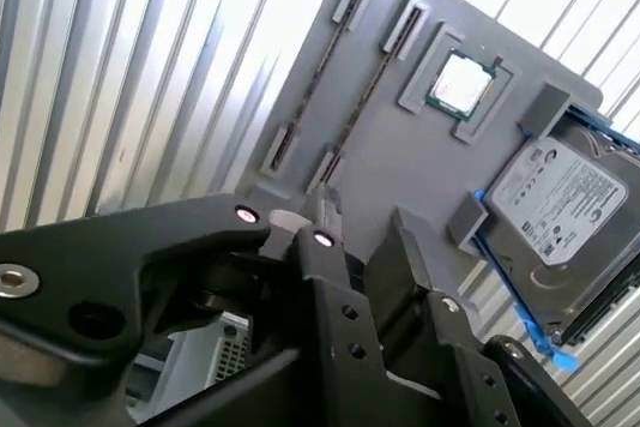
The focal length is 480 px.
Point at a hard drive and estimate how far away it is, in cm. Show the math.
Pixel: (578, 204)
Endpoints: (517, 293), (632, 154)
Span in pixels = √((632 − 517)² + (293 − 154)²) = 180 px
Physical span ≈ 9.9 cm
Depth = focal length × physical span / span in pixels = 480 × 9.9 / 180 = 26.4 cm
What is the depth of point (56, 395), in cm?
6.1
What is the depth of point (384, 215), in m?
0.37
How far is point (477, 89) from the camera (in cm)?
31.8
